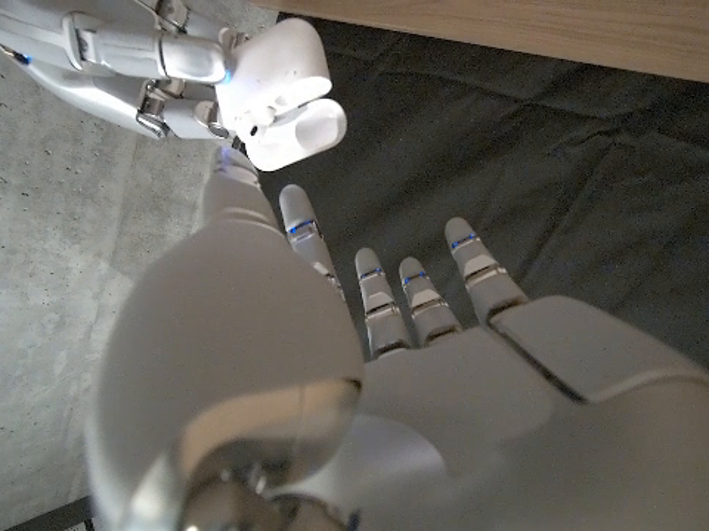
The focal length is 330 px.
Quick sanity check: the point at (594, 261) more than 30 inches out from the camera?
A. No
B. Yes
A. No
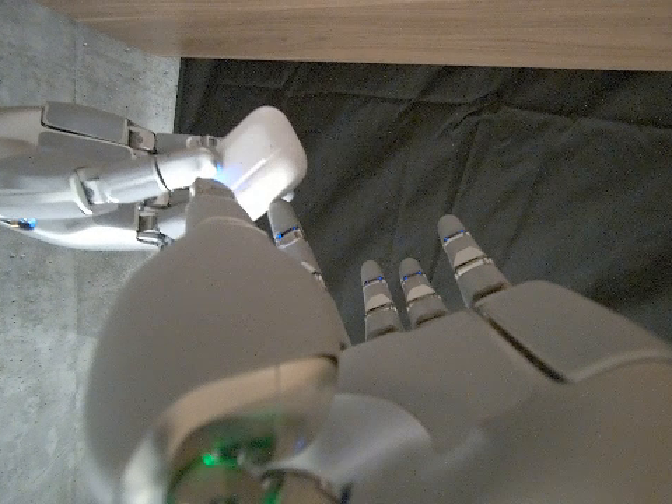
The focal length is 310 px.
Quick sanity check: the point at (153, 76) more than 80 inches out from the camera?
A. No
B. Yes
A. No
